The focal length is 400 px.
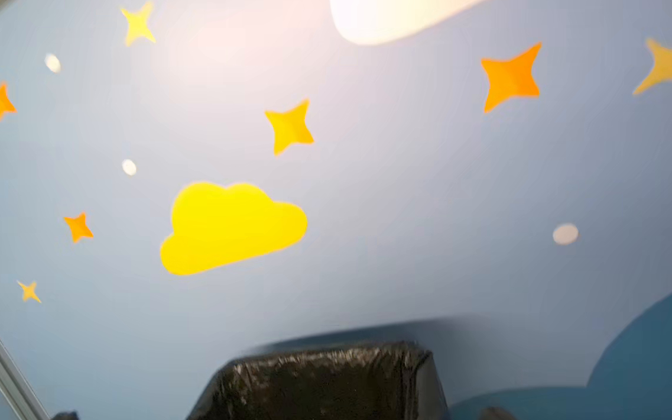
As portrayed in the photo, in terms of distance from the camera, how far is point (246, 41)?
466 mm

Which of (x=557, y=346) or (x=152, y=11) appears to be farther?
(x=557, y=346)

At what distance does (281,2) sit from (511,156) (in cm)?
31.0

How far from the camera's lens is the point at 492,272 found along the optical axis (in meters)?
0.555

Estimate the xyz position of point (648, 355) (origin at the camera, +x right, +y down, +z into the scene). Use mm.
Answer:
(376, 169, 579)

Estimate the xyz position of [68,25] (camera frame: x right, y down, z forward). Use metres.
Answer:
(-0.354, -0.230, 0.468)

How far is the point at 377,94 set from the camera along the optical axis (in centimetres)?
48.1

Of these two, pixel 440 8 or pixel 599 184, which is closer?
pixel 440 8

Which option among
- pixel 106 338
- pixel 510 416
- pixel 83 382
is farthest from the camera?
pixel 83 382

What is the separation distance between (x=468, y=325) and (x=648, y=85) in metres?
0.321

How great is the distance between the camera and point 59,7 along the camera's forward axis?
461 millimetres

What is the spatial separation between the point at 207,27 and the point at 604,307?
1.914 ft

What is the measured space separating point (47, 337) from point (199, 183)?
1.517 feet

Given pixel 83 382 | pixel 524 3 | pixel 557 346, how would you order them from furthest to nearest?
pixel 83 382 → pixel 557 346 → pixel 524 3

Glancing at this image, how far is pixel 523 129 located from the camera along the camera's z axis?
485 mm

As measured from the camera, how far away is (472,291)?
570mm

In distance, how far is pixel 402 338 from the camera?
60.6cm

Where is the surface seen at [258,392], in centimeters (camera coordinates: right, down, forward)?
(-10.9, 23.2, 53.7)

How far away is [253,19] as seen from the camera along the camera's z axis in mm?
457

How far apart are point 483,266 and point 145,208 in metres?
0.474

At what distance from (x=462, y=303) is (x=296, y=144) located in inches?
11.77

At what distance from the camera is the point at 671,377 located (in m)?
0.588

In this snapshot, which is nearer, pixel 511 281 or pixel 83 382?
pixel 511 281
